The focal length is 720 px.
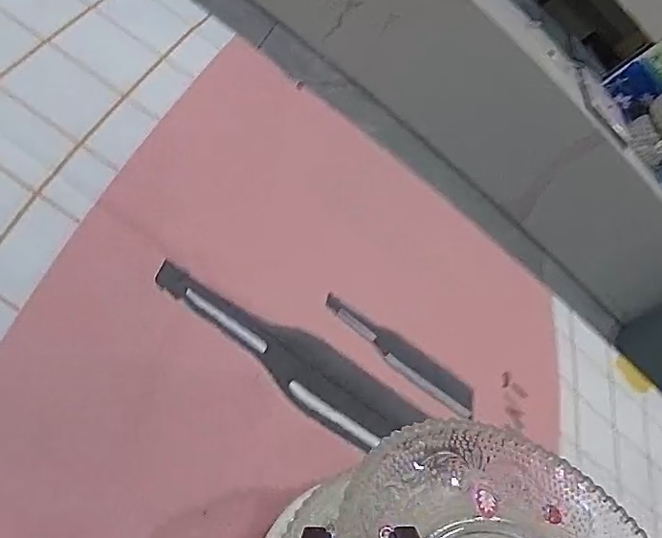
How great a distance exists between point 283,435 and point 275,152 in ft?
0.552

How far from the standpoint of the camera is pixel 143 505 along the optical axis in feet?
0.723

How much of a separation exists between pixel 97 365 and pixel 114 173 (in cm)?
9.4

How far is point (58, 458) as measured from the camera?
0.692ft

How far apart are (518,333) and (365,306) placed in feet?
0.471

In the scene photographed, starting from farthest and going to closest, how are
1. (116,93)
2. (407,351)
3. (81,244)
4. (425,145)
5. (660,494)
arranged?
(425,145) > (660,494) > (407,351) > (116,93) > (81,244)

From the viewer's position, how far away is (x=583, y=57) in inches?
63.66

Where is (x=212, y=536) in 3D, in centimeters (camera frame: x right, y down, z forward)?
(-4.1, 9.0, 23.0)

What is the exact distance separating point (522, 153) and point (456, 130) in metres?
0.152

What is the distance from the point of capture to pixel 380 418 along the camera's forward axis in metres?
0.319

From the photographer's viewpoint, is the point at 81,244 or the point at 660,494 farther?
the point at 660,494

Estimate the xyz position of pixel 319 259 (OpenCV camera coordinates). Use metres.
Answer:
(-0.006, -0.005, 0.357)

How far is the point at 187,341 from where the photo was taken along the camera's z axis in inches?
10.70

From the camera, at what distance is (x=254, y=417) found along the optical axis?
27.3 cm

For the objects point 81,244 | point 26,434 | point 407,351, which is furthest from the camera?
point 407,351

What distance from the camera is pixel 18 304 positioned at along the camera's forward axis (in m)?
0.232

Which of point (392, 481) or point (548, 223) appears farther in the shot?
point (548, 223)

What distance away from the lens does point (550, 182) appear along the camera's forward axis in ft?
5.007

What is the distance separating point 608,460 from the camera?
0.446 metres

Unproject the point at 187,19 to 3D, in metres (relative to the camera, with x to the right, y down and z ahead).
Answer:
(-0.086, -0.151, 0.408)

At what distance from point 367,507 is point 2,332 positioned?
13.5 centimetres

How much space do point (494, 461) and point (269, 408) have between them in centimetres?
10.3
